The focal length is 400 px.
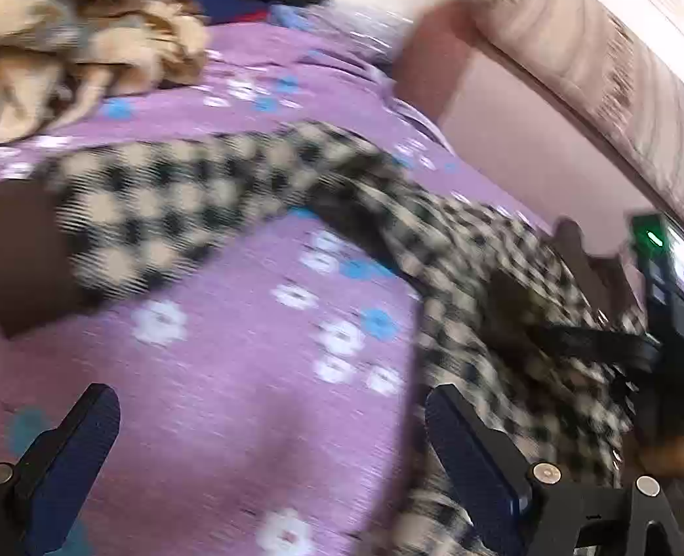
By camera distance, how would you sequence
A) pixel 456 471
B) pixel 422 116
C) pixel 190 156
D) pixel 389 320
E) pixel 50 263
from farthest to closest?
pixel 422 116 → pixel 389 320 → pixel 190 156 → pixel 50 263 → pixel 456 471

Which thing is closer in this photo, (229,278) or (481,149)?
(229,278)

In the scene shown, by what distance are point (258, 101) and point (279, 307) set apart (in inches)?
10.22

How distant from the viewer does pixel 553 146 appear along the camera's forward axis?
55.5cm

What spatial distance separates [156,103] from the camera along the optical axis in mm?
298

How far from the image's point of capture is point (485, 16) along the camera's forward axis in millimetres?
493

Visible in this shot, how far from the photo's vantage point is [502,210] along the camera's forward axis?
1.663 feet

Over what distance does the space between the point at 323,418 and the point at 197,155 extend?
153 mm

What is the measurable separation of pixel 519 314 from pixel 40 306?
0.320 meters

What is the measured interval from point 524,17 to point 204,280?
0.589 meters

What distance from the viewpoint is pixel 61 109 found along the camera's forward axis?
22.4 cm

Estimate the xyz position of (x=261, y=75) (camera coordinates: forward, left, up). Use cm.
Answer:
(40.8, 8.4, 22.8)

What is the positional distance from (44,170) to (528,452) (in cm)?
31.6

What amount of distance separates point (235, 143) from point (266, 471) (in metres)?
0.186

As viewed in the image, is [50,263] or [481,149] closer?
[50,263]

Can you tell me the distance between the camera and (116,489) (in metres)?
0.121

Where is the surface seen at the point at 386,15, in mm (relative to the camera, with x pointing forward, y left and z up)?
(663, -107, 504)

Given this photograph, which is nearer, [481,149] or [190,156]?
[190,156]

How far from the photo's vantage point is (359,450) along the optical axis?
18.7 centimetres

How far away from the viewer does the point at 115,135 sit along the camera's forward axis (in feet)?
0.822

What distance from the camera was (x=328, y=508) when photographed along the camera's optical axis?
0.521ft

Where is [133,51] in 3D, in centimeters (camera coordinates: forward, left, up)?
(23.7, 14.8, 17.1)

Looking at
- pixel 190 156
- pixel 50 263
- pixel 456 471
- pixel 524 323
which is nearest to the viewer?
pixel 456 471
